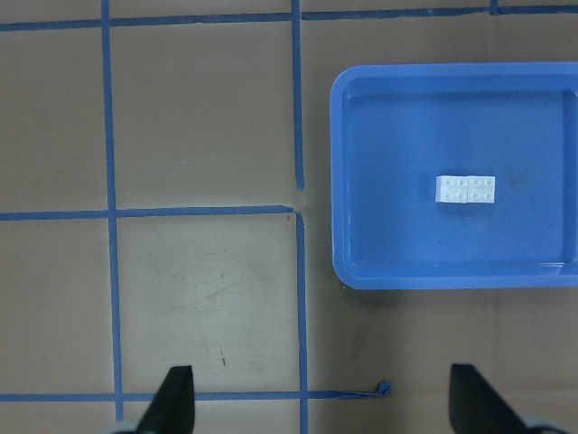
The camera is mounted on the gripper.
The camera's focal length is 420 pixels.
**Question:** The white block at <450, 187> is the target. How far do I shift sideways and vertically to align? I need it in mm. Count right and down as positive.
**Answer:** [176, -55]

**Question:** fingertips to the white block at <450, 187>, forward component along the gripper's pointing direction only? I need it in mm.
**Answer:** 355

